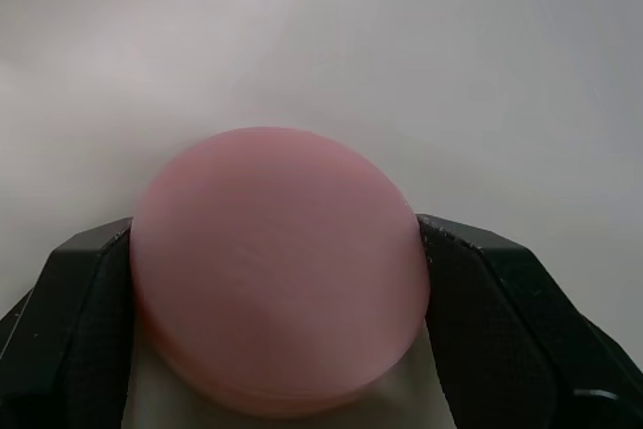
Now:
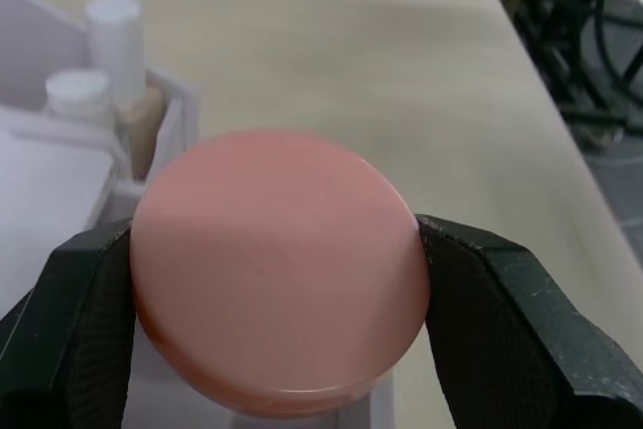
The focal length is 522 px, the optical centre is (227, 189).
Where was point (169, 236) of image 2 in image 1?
moved
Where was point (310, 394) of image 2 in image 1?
moved
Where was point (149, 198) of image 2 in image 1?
moved
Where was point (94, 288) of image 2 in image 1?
on the gripper
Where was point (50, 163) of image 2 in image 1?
out of view
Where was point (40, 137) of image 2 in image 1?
out of view
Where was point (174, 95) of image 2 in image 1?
out of view
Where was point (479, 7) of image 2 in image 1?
out of view
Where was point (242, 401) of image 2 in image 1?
on the gripper
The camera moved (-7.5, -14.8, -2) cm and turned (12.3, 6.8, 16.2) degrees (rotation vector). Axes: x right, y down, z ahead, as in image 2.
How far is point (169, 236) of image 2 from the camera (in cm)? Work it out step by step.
In image 1: it moved, so can't triangulate
Depth by eye: about 9.2 cm
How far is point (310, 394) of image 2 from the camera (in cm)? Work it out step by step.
In image 1: it moved, so can't triangulate
Depth by eye: about 8.0 cm
